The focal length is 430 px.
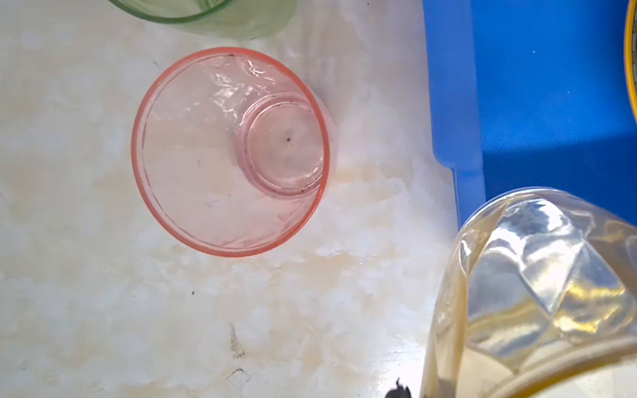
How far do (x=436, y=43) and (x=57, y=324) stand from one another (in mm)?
299

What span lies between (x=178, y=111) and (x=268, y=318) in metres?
0.146

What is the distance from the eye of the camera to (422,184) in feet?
0.877

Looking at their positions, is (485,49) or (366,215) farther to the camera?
(366,215)

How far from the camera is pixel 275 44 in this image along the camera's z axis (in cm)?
27.7

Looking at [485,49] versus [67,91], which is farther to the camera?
[67,91]

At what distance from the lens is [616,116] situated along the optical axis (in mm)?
230

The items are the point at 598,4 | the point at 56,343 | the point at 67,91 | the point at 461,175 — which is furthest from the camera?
the point at 56,343

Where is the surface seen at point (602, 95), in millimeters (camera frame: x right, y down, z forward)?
(173, -60, 230)

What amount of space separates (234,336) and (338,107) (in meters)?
0.155

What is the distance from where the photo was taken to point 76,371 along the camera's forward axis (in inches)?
13.13

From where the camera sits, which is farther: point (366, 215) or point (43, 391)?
point (43, 391)

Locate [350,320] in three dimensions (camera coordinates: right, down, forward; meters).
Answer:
(0.024, 0.073, 0.289)

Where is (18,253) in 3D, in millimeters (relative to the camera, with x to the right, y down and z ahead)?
(-184, 30, 330)

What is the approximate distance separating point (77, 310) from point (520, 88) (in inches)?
12.34

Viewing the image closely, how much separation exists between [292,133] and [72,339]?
193 mm

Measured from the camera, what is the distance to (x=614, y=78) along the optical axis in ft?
0.744

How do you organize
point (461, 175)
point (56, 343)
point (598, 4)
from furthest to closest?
point (56, 343) > point (598, 4) > point (461, 175)

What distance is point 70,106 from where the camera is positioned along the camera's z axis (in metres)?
0.310

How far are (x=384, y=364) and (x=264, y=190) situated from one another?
0.132 metres

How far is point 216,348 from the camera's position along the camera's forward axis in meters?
0.312

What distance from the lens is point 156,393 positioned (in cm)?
32.4

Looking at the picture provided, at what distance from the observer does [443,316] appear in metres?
0.097
